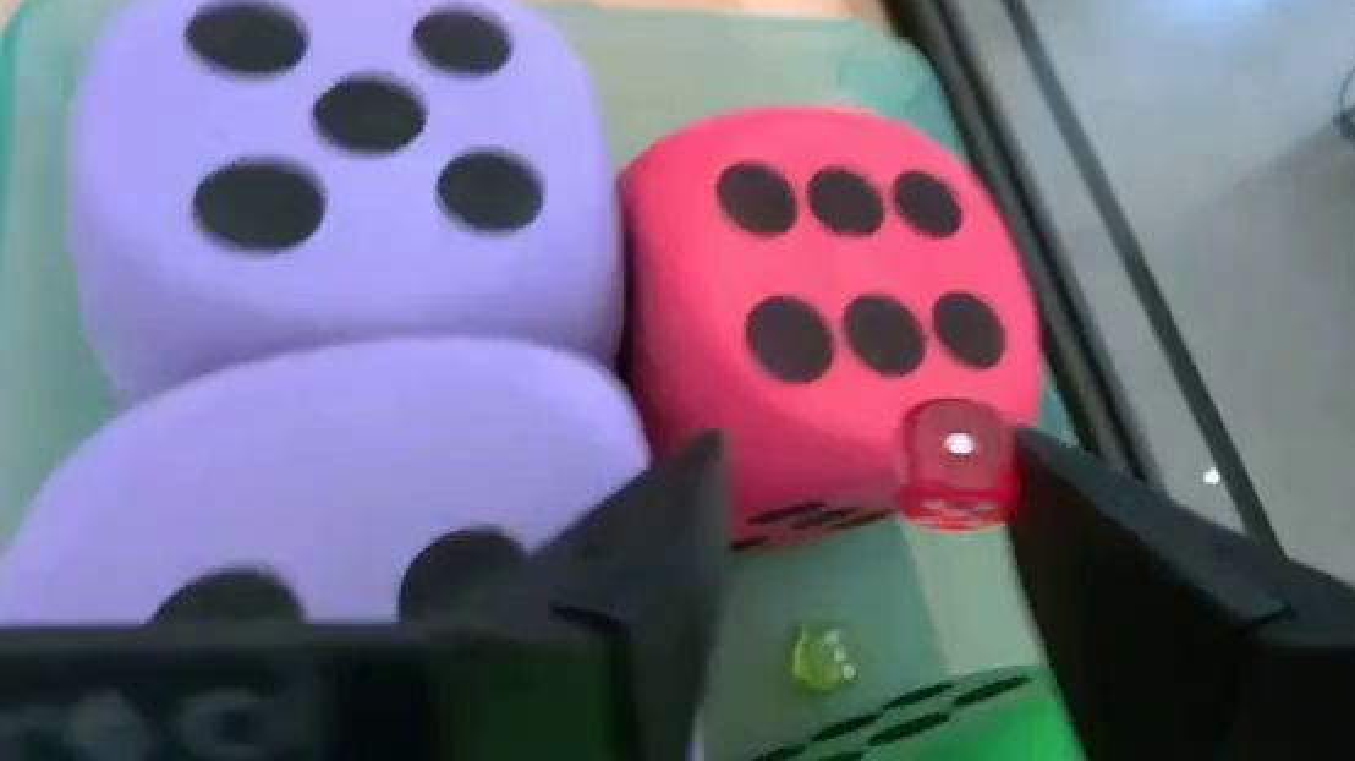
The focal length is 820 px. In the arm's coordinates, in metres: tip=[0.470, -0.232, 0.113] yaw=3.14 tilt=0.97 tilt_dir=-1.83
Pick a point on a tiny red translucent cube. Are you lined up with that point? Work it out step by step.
Tiny red translucent cube: at (950, 468)
Going straight down, the gripper lands at: (865, 477)
Gap right in the picture ≈ 0.003 m
Gap up in the picture ≈ -0.004 m
Picture right, in the arm's axes = (cos(yaw), sin(yaw)) = (cos(3.14), sin(3.14)) = (-1.000, 0.002)
Picture up, in the arm's axes = (-sin(yaw), cos(yaw)) = (-0.002, -1.000)
Move = gap right × picture right + gap up × picture up = 0.003 × (-1.000, 0.002) + (-0.004) × (-0.002, -1.000) = (-0.003, 0.004) m
Goal = tip + move = (0.470, -0.232) + (-0.003, 0.004) = (0.467, -0.228) m
Length of the move = √((-0.003)² + 0.004²) = 0.005 m
Lined up (within 0.02 m)? 0.005 < 0.02, so yes
